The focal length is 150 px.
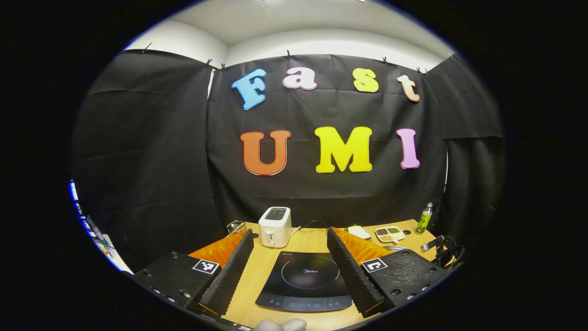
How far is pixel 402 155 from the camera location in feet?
2.42

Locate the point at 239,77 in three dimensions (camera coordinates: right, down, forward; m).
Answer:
(-0.416, -0.788, 0.876)

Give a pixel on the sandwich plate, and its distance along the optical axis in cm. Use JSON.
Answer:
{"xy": [359, 231], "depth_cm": 61.3}

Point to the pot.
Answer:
[399,248]

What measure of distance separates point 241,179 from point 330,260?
70.9 cm

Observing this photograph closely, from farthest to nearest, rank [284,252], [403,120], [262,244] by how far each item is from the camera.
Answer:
[403,120], [262,244], [284,252]

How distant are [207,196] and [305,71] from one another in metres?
1.18

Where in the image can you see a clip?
[444,250]

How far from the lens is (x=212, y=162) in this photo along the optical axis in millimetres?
876

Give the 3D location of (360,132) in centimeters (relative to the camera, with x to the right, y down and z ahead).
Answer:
(40.8, -23.6, 80.2)

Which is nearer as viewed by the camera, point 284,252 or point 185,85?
point 284,252

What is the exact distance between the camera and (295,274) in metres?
0.37

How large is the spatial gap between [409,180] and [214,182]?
129.5 cm

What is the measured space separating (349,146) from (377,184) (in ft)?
1.02

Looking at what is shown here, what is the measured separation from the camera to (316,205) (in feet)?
2.71

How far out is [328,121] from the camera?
0.83 m

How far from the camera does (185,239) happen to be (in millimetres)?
606

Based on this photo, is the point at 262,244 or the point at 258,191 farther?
the point at 258,191

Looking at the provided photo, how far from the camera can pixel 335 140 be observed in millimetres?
827

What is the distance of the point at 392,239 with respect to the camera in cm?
49.5
